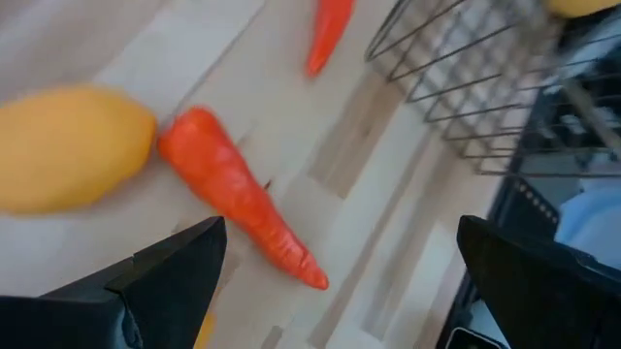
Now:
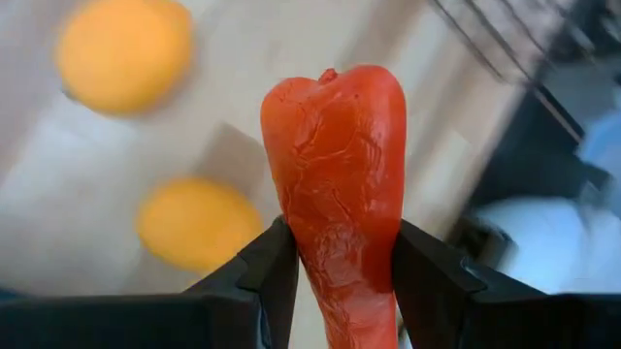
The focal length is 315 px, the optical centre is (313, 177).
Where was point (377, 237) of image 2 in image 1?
moved
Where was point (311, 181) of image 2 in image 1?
moved
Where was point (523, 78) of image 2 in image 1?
[500, 168]
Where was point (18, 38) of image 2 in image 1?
out of view
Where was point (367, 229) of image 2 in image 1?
moved
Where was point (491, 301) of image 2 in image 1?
on the gripper
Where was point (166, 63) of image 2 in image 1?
[107, 159]
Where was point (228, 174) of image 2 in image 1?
hidden
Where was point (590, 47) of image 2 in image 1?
[557, 140]
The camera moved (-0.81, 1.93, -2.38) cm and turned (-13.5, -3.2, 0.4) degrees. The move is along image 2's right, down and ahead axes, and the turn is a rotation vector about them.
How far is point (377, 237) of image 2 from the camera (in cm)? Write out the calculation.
Same point in image 1: it moved, so can't triangulate
Estimated depth ~ 8.9 cm
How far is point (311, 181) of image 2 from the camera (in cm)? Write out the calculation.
Same point in image 1: it moved, so can't triangulate
Estimated depth ~ 8.3 cm
